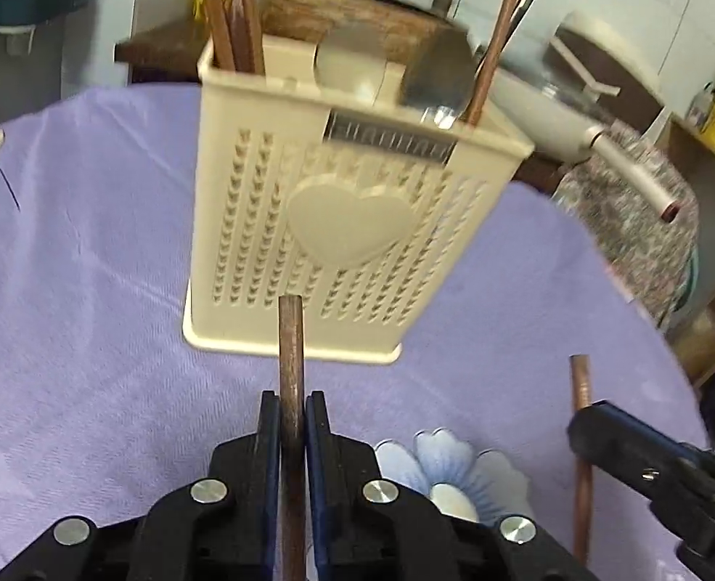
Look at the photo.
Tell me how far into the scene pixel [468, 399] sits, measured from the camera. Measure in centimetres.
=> 27
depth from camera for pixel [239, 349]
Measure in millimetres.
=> 241
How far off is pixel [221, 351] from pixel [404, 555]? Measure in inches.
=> 8
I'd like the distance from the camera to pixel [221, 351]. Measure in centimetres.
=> 24
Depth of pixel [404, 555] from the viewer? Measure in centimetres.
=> 6
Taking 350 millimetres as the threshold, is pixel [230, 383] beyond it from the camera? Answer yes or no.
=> No.
